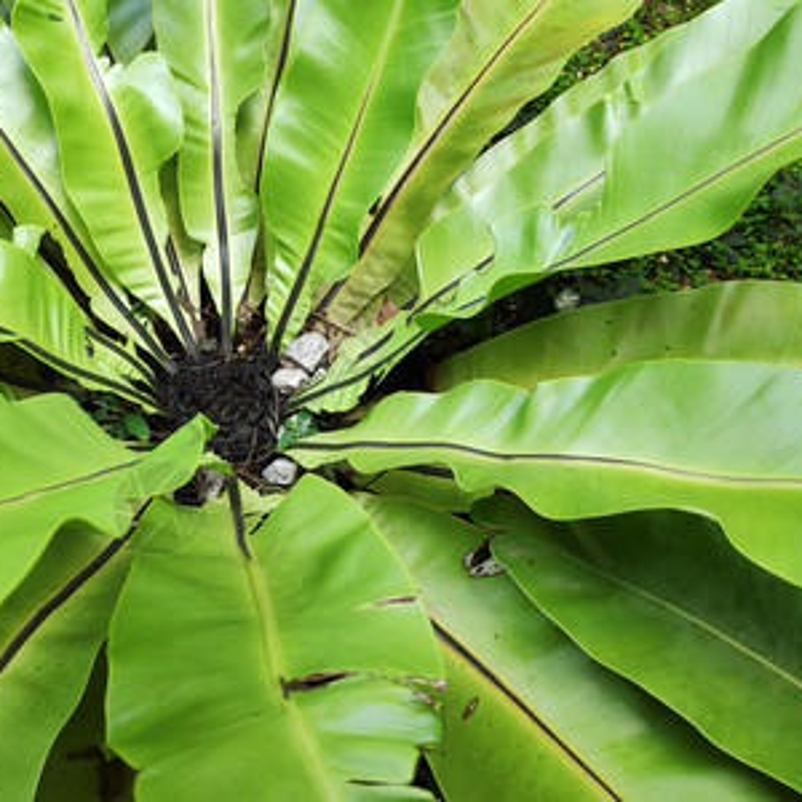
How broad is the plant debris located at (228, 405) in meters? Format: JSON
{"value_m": 0.110}

